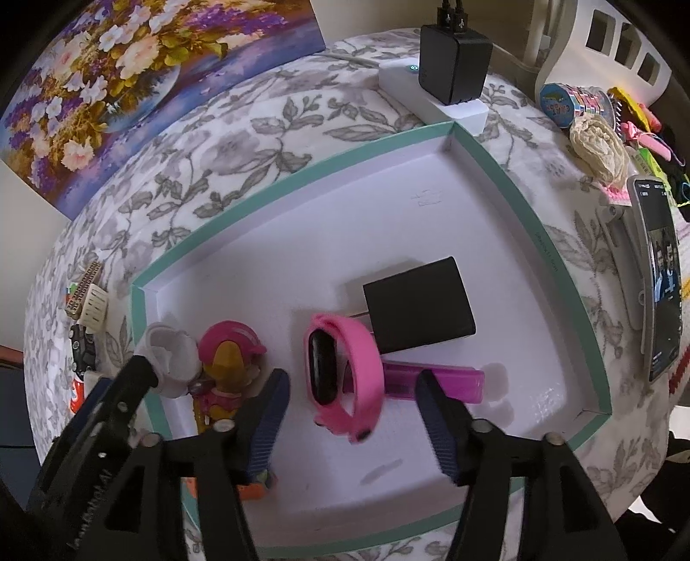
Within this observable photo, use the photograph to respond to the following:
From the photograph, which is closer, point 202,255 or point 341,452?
point 341,452

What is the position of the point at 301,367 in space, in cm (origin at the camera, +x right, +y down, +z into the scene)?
(-2.9, 3.8, 15.7)

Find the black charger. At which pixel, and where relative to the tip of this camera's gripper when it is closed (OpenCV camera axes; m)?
(418, 311), offset (0.032, -0.033, -0.003)

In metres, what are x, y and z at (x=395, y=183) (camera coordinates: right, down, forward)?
(0.033, -0.086, 0.174)

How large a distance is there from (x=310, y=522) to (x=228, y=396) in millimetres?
105

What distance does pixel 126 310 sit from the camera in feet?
0.657

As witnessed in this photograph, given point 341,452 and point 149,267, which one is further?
point 149,267

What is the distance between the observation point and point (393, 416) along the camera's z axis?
14.2cm

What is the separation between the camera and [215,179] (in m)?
0.210

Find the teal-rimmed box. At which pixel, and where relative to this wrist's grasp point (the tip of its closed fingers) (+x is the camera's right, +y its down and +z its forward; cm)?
(507, 188), offset (10.1, -11.1, 0.9)

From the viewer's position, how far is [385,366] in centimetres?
14.3

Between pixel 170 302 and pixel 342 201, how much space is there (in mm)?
163

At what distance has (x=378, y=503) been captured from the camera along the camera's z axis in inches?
5.16

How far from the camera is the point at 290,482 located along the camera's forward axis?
0.466 feet

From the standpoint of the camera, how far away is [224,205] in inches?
7.87

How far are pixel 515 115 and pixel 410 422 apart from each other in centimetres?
29.4

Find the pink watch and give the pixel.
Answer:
(345, 370)

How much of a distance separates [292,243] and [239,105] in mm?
233

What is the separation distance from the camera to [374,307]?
0.429 feet

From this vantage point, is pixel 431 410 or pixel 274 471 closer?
pixel 431 410
